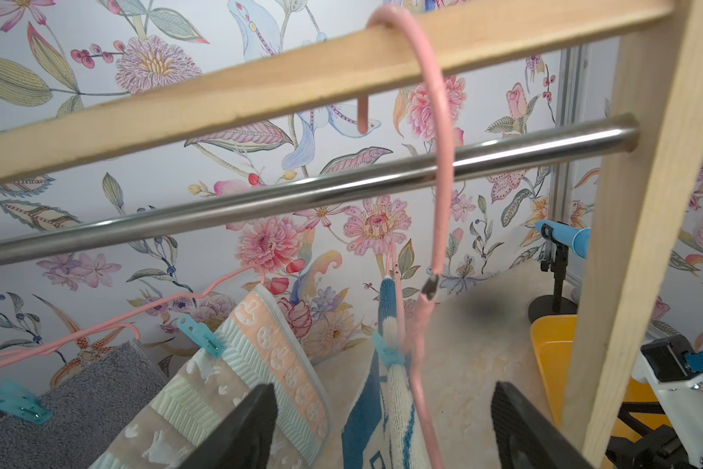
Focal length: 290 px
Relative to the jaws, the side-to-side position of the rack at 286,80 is 2.7 centimetres left.
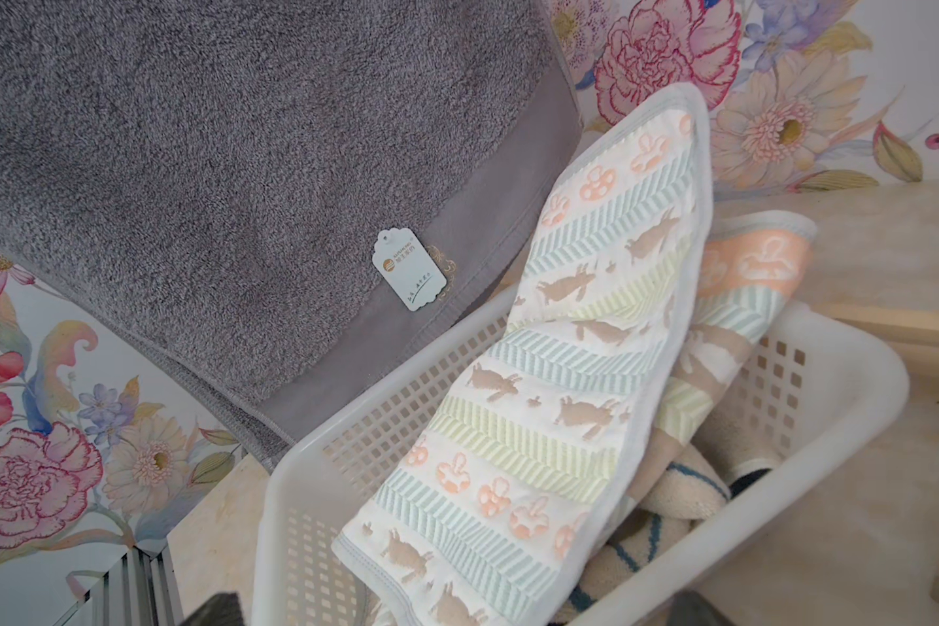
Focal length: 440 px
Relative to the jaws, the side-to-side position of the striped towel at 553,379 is 6.4 centimetres right.
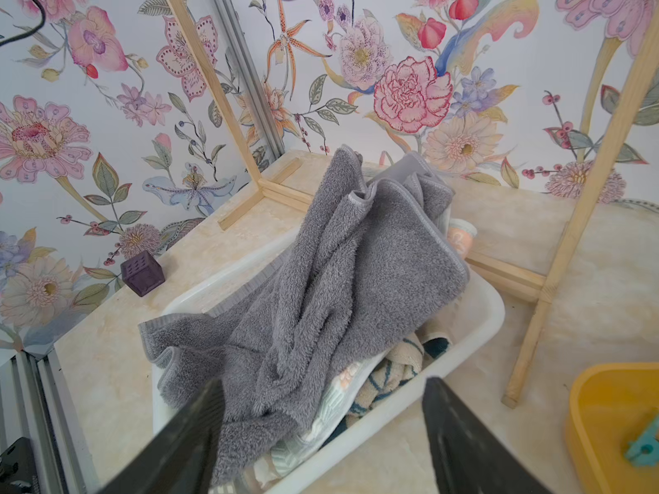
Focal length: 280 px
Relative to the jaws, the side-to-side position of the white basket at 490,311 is 15.7 centimetres right.
